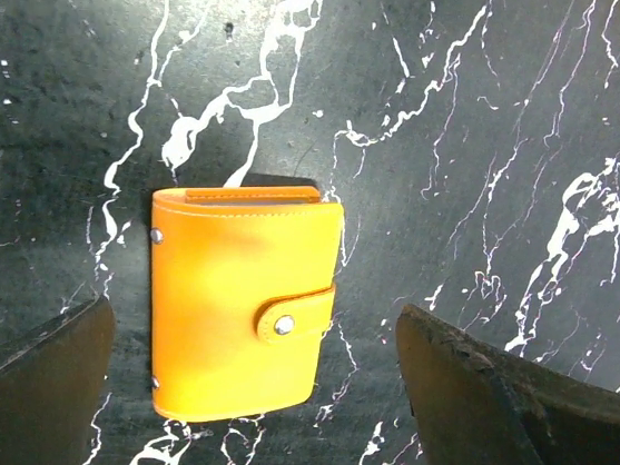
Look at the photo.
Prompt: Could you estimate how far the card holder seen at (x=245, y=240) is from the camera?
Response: 18.5 centimeters.

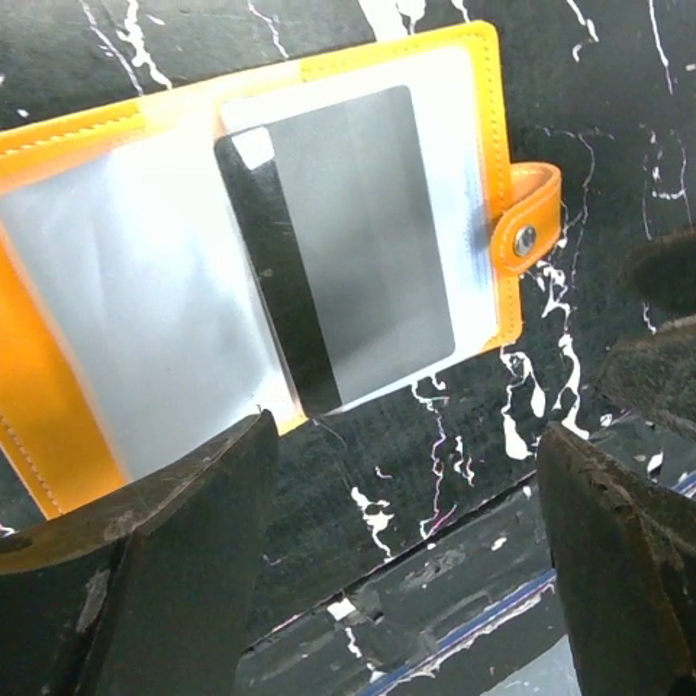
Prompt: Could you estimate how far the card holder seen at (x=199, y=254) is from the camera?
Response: 15.6 centimeters.

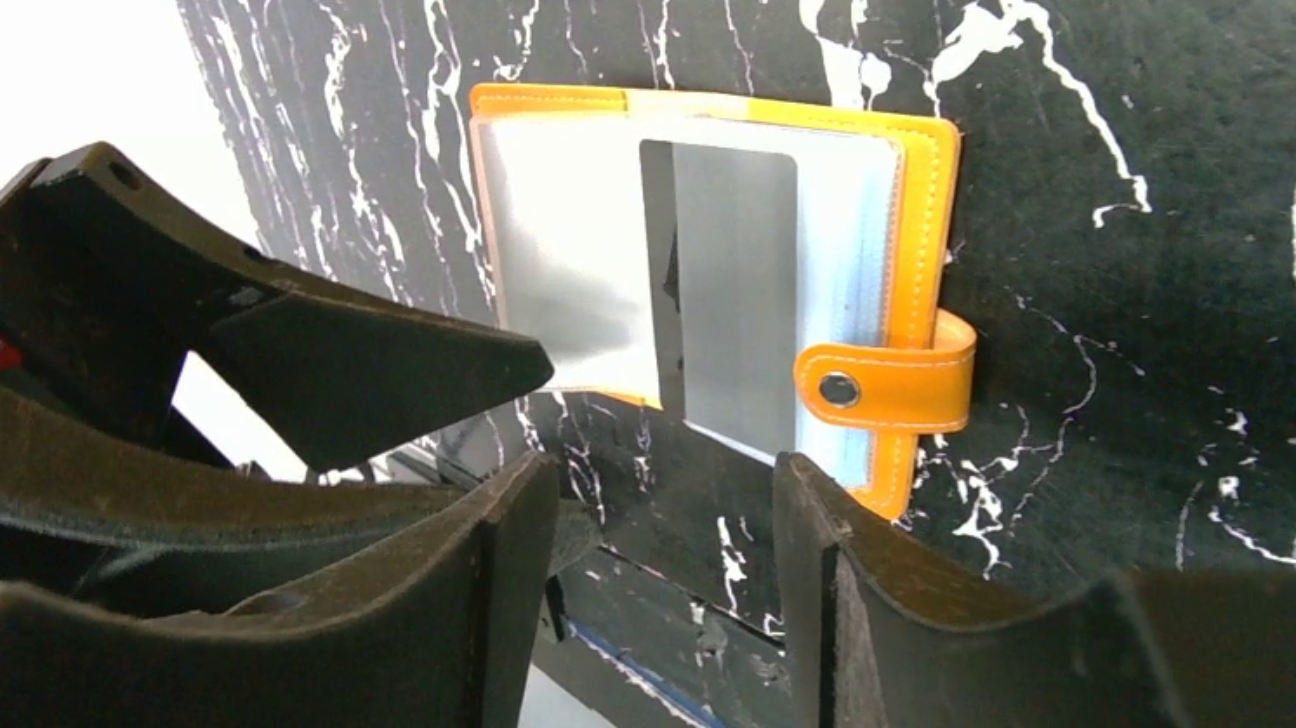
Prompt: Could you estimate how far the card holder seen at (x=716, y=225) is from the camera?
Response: 20.5 centimeters.

